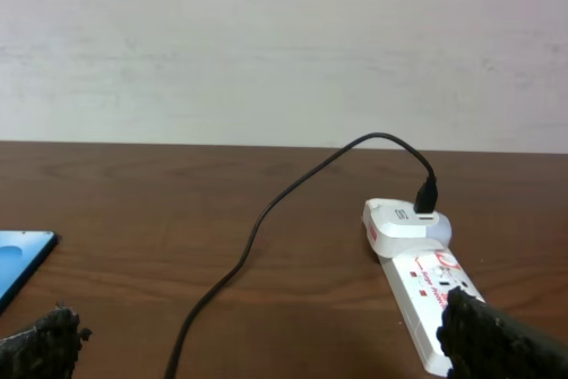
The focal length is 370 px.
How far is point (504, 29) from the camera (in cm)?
50.7
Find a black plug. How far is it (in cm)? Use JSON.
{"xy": [427, 196], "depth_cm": 32.8}
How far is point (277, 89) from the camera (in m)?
0.57
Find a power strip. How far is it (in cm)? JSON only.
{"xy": [410, 235], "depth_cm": 32.2}
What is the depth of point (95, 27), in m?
0.54
